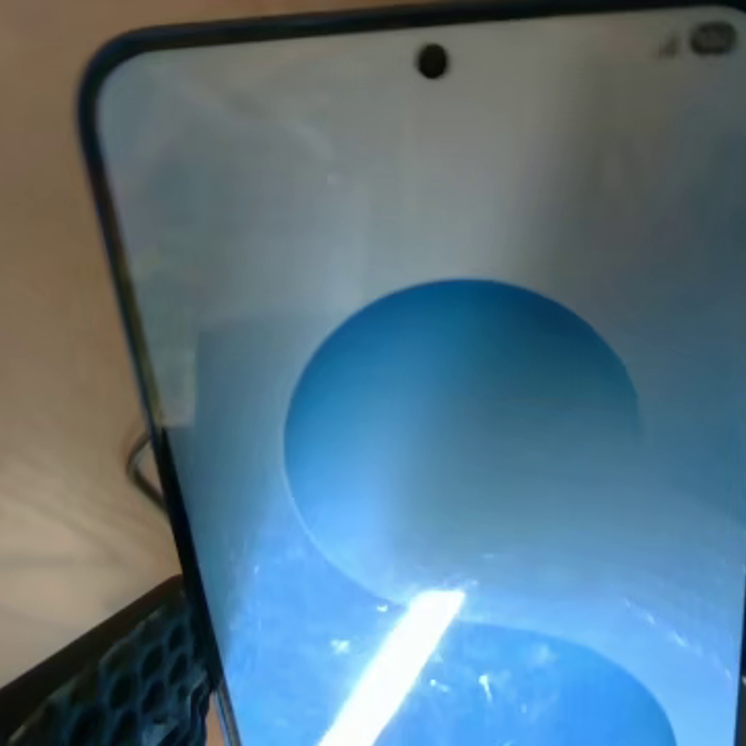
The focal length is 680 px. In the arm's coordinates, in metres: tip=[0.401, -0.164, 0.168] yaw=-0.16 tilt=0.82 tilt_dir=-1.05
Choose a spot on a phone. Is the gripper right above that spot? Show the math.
Phone: at (444, 204)
Going straight down, the gripper lands at: (458, 611)
Error right in the image ≈ 0.018 m, ignoring height (the point only appears left of the landing spot because of the viewpoint)
Error up in the image ≈ 0.044 m
Image right, in the arm's axes = (cos(yaw), sin(yaw)) = (cos(-0.16), sin(-0.16)) = (0.987, -0.159)
Image up, in the arm's axes = (-sin(yaw), cos(yaw)) = (0.159, 0.987)
Move = error right × image right + error up × image up = 0.018 × (0.987, -0.159) + 0.044 × (0.159, 0.987) = (0.025, 0.041) m
New position = tip + move = (0.401, -0.164) + (0.025, 0.041) = (0.426, -0.123) m
Length of the move = √(0.025² + 0.041²) = 0.048 m
Lined up (within 0.02 m)? 0.048 ≥ 0.02, so no
